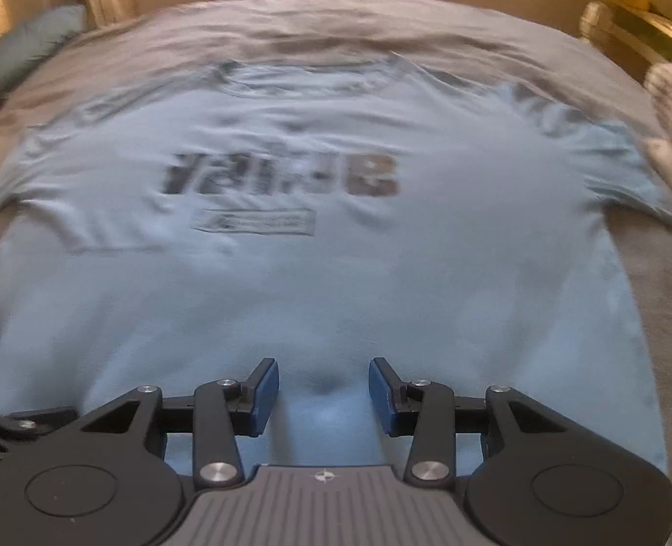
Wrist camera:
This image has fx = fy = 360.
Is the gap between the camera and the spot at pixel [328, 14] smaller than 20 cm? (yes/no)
no
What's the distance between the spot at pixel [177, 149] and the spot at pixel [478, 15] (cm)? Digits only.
71.3
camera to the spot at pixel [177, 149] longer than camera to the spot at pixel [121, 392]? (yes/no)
yes
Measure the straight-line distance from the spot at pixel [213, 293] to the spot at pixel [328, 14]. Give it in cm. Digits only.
58.9
